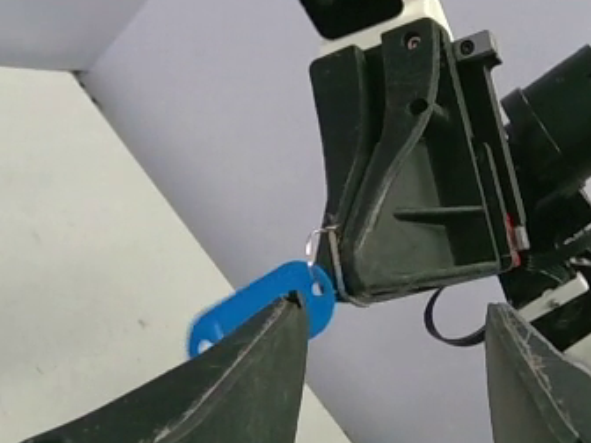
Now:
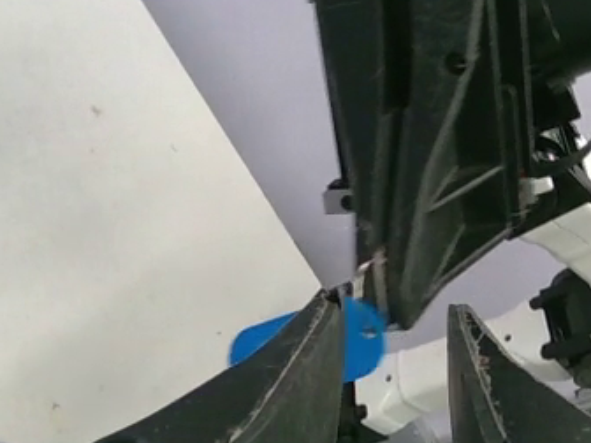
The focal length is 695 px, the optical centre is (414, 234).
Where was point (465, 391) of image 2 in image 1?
on the gripper
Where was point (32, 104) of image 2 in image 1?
[83, 323]
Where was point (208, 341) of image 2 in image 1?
out of view
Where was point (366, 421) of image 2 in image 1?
out of view
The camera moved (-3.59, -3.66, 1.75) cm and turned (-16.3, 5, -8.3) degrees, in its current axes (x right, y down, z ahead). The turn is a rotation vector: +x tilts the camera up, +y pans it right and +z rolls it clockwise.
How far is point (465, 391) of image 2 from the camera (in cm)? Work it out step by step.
In image 1: it moves with the camera, so can't triangulate
Estimated depth: about 9.6 cm
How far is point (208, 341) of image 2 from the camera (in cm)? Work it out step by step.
In image 1: out of view, so can't triangulate
Estimated depth: about 71.7 cm
